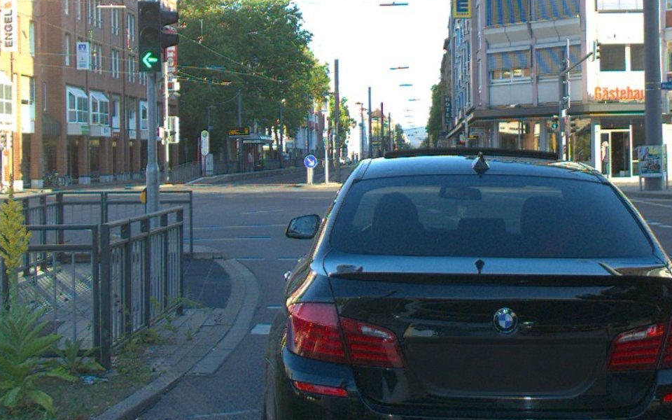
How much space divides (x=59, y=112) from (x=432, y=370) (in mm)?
74101

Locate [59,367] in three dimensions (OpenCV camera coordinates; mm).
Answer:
(-1840, 993, 7642)

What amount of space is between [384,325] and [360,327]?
0.43 ft

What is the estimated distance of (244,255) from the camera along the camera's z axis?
16395 millimetres

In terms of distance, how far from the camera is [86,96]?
3092 inches

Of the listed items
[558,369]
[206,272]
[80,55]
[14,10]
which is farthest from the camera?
[80,55]

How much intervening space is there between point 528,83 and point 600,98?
14.6ft

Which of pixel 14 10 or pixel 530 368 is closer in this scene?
pixel 530 368

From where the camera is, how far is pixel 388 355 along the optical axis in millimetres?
3920

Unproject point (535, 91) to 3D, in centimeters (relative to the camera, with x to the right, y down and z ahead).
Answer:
(1035, -588, 5818)

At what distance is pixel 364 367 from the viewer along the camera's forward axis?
390 cm

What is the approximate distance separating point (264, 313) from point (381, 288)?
664cm

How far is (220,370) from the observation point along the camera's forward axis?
7751mm

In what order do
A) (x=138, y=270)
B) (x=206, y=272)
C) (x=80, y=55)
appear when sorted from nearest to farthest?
(x=138, y=270) → (x=206, y=272) → (x=80, y=55)

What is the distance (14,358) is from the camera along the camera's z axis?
662 cm

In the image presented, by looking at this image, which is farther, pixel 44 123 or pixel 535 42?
pixel 44 123

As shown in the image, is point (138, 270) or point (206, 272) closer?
point (138, 270)

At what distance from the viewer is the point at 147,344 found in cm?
874

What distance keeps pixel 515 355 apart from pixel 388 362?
439mm

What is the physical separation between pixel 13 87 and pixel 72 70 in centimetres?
1246

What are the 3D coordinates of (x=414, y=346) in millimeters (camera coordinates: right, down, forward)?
(273, 452, 3940)

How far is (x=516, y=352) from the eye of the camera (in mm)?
3875

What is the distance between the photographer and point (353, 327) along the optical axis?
392cm
